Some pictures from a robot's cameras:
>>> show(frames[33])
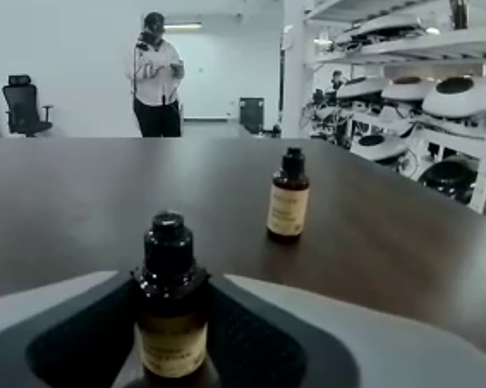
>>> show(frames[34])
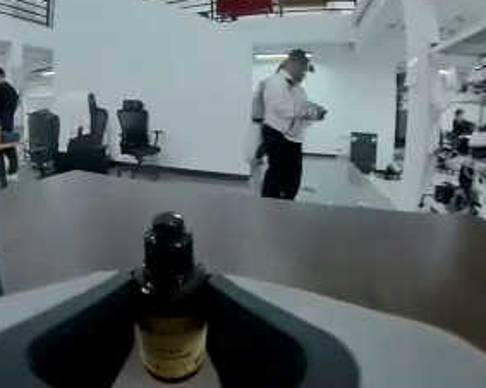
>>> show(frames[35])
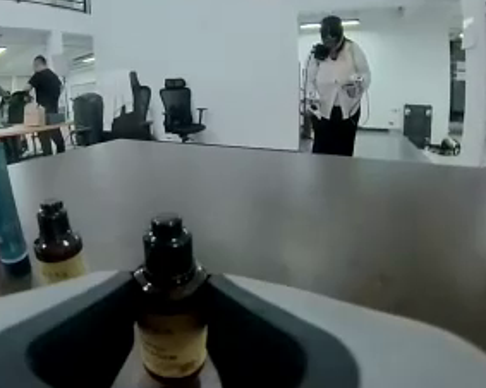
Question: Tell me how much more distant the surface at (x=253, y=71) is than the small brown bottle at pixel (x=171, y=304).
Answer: 10.6 ft.

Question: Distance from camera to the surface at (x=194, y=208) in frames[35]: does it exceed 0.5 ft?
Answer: Yes.

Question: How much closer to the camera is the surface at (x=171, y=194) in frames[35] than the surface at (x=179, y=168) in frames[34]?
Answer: 11.4 ft.

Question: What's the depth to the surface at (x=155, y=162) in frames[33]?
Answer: 1.4 ft.

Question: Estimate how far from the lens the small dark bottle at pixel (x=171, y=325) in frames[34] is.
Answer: 0.3 ft.

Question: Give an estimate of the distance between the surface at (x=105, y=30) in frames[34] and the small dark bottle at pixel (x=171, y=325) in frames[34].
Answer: 15.4 ft.

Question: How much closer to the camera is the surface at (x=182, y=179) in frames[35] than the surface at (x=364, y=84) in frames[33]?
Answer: 4.3 ft.

